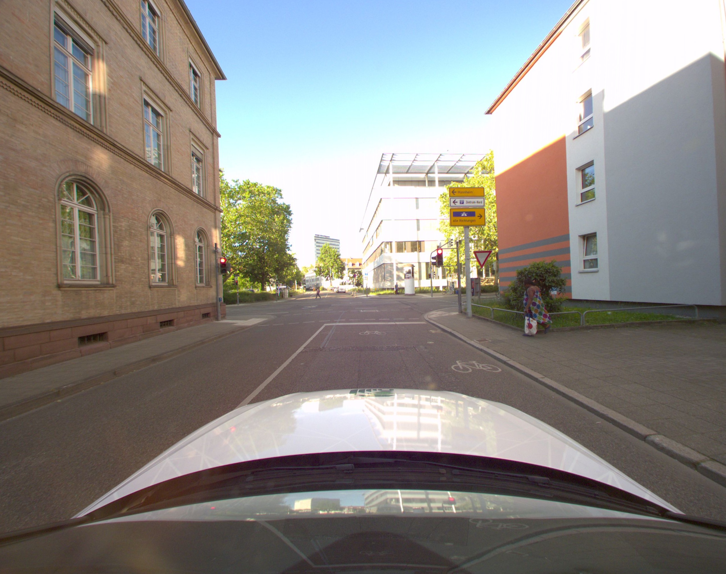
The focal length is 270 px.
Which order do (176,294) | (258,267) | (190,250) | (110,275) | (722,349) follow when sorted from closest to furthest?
(722,349) < (110,275) < (176,294) < (190,250) < (258,267)

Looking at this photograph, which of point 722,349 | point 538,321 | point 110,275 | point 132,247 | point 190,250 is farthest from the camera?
point 190,250

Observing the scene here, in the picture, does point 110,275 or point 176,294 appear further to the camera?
point 176,294

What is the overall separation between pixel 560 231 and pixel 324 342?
11.7 m

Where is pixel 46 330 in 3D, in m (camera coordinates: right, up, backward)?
(-7.03, -0.97, -5.94)

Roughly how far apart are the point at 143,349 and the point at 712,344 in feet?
43.1

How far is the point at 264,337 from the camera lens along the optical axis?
369 inches

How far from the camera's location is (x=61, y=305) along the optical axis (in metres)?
6.37

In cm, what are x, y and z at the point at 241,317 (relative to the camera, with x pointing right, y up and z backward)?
(-727, -184, -1557)

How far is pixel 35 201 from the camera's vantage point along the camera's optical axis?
5.91m

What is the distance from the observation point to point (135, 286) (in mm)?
8745

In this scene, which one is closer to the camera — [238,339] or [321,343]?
[321,343]

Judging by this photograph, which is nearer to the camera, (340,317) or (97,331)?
(97,331)

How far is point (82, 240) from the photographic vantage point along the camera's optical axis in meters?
7.36

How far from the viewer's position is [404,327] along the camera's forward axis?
10131 mm

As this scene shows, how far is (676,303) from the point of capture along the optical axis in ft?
27.1

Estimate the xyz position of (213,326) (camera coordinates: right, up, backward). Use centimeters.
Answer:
(-667, -175, -1170)

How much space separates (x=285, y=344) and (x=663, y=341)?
29.0ft

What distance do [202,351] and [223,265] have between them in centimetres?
753

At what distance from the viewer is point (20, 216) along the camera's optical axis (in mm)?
5632

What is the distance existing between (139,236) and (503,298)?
1357 cm

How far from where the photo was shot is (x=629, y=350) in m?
5.35

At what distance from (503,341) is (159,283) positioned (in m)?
11.9
